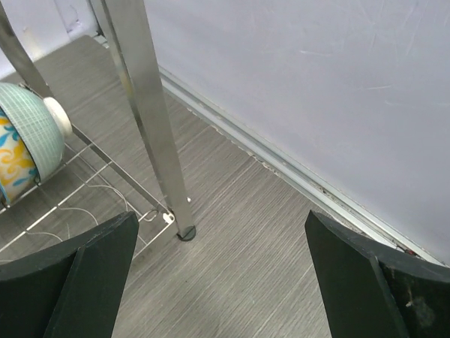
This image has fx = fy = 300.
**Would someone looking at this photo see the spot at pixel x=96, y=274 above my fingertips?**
no

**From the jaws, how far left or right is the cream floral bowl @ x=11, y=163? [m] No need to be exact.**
left by 0.19 m

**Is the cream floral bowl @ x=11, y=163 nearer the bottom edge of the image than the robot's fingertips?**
no

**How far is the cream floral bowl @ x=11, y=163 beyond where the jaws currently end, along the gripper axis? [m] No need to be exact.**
0.10 m

